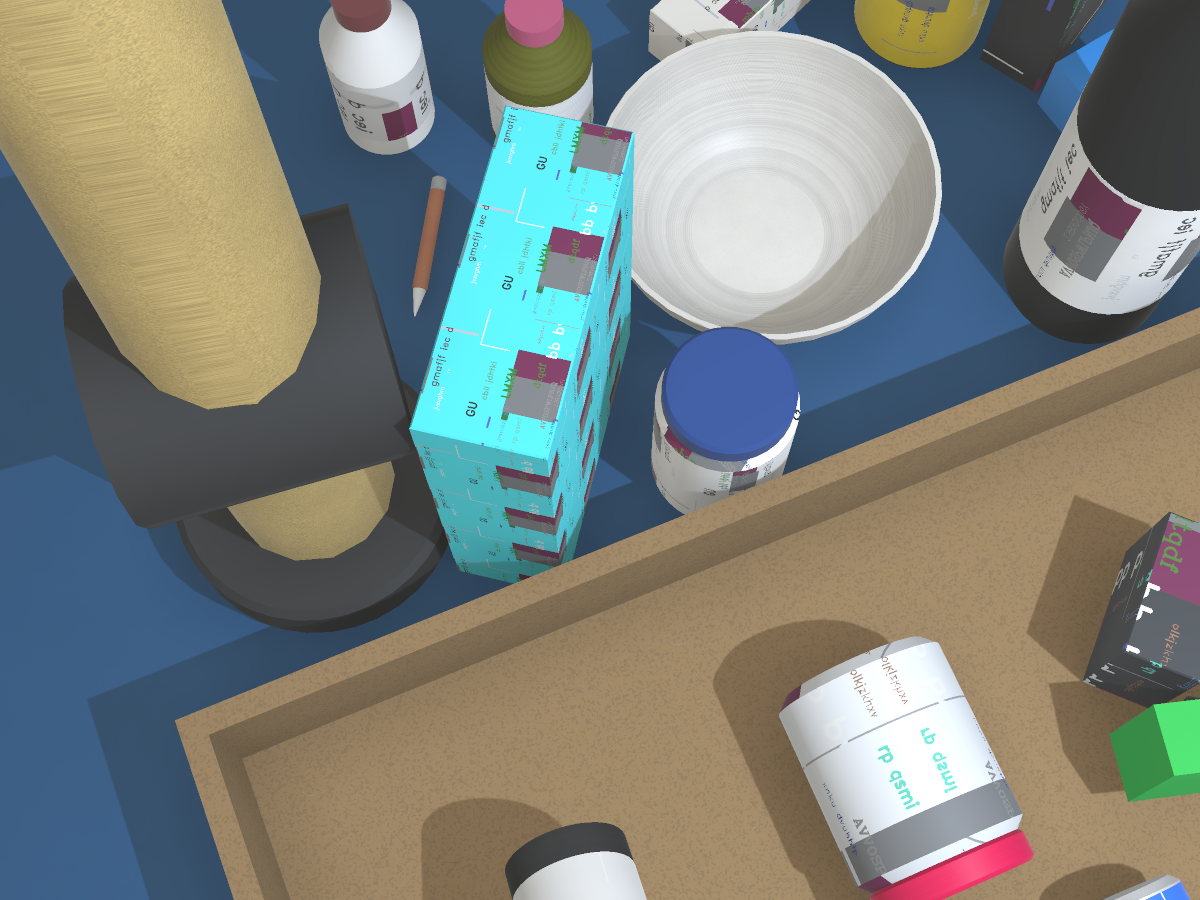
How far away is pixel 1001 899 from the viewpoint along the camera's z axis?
0.795 meters

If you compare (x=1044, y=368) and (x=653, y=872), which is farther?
(x=1044, y=368)

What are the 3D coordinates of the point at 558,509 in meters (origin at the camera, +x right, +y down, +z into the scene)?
(-0.019, 0.027, 0.729)

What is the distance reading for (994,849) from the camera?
2.385ft

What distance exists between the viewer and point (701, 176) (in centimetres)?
92.3

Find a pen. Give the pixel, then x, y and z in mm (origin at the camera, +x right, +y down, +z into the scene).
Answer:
[428,240], at (-95, -117, 909)

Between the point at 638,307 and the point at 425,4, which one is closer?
the point at 638,307

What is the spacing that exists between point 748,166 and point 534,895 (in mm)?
428

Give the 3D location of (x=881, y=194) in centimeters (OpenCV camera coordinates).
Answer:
(15.5, -14.1, 90.0)

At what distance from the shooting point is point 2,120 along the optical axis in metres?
0.494

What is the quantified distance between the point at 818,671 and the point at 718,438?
14.9 centimetres

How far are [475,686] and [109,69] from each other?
0.433 m

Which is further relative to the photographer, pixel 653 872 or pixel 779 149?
pixel 779 149

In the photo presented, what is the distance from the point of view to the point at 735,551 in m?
0.841

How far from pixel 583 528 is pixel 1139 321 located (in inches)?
12.61

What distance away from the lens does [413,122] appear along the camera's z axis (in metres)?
0.916

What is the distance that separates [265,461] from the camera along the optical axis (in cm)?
65.5

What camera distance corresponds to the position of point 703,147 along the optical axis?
922 mm
